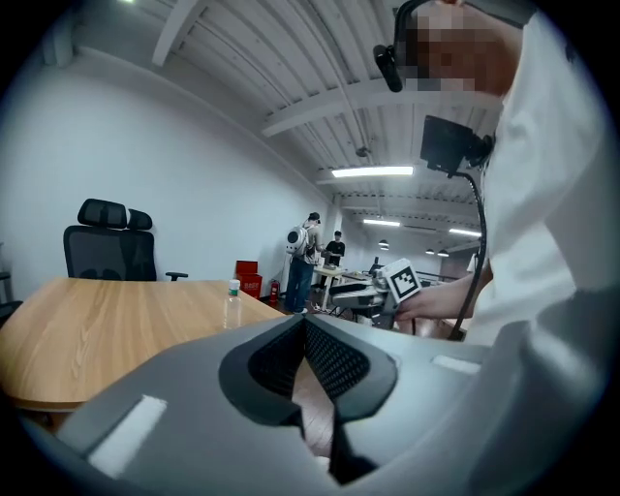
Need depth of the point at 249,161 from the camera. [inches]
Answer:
Approx. 61.4 in
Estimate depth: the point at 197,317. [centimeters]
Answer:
Approx. 45.1 cm
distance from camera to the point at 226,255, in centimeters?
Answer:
Approx. 157.9 cm
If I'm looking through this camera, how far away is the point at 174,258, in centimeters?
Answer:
Approx. 109.1 cm
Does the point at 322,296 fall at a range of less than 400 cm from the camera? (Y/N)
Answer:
Y
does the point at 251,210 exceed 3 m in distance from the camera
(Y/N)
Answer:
N
